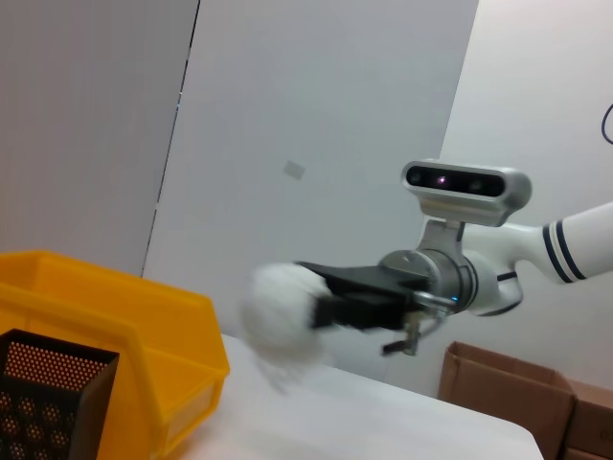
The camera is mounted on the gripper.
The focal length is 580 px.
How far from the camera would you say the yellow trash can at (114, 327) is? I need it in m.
0.416 meters
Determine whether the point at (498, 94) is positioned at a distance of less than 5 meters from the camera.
yep
